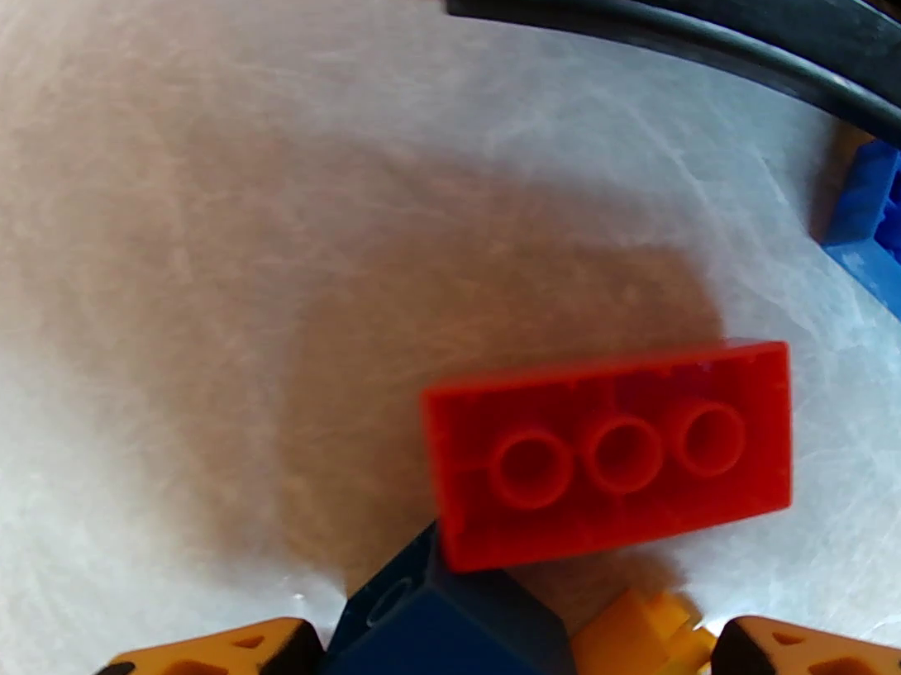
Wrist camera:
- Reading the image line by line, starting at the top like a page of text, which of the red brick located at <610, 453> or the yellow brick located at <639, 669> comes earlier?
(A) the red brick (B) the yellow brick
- A
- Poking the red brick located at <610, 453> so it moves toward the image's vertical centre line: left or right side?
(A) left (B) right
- B
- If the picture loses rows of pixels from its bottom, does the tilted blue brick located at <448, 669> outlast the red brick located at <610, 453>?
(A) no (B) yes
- A
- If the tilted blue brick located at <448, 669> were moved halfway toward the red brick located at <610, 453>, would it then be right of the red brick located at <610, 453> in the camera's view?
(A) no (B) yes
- A
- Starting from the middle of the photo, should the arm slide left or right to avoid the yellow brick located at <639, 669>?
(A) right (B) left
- B
